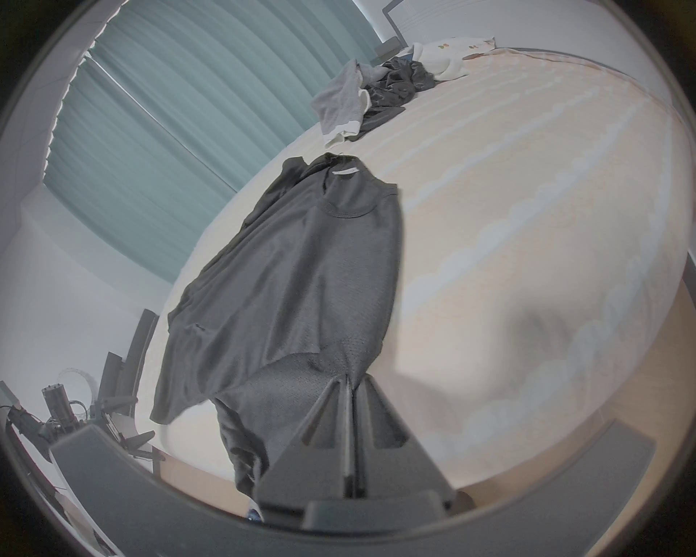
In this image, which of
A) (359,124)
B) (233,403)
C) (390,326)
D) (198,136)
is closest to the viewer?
(390,326)

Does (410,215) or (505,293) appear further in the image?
(410,215)

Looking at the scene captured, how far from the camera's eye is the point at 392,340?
100 millimetres

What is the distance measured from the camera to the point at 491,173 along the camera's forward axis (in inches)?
4.49

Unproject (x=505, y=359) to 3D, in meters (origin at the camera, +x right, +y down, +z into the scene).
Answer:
(0.071, 0.036, 0.065)

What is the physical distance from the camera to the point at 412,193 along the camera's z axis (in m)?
0.151

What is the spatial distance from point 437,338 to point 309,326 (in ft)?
0.264

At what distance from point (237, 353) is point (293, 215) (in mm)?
173

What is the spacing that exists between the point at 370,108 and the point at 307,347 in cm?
42.3

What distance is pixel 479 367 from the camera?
70mm

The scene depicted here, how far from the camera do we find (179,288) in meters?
0.672

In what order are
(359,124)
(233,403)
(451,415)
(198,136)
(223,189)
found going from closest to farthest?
(451,415), (233,403), (359,124), (198,136), (223,189)

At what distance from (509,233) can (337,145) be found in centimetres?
40.2

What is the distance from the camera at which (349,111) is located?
0.299 meters

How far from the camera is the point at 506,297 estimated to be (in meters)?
0.077

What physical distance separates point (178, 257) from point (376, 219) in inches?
100.93

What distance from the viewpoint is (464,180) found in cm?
12.6

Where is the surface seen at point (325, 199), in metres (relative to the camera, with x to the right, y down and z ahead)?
(-0.024, -0.086, 0.196)

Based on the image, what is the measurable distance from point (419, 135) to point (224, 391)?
1.203 feet

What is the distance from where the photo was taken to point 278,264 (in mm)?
197

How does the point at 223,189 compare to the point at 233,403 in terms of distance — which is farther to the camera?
the point at 223,189

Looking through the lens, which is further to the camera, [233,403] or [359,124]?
[359,124]

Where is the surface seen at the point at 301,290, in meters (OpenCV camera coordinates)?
(-0.037, 0.009, 0.147)
